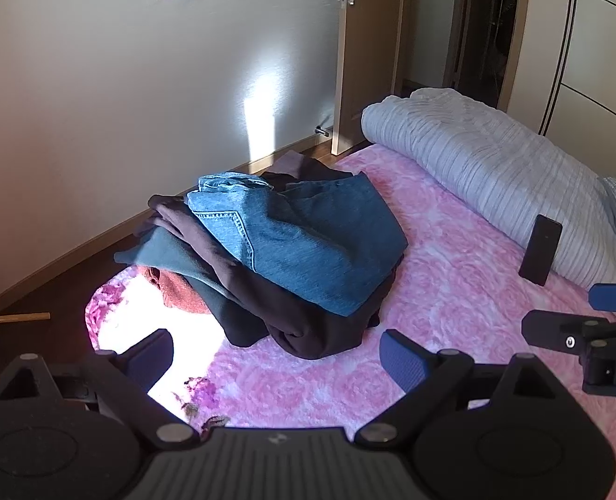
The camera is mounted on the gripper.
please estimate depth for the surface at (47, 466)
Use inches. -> 1.5 in
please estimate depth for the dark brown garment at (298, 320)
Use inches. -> 19.5 in
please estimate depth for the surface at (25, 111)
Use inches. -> 32.5 in
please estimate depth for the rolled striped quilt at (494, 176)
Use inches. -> 30.6 in
